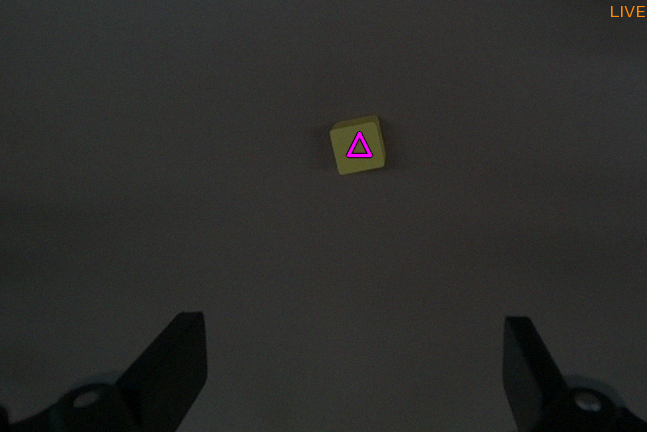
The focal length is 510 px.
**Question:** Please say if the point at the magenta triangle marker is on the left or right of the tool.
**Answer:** Confirmed: left.

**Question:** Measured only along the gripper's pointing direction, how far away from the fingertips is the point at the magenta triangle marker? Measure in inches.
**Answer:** 14.5 inches in the pointing direction.

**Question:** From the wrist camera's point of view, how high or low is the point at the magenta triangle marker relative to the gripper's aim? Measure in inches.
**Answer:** I'd say 0.7 inches up.

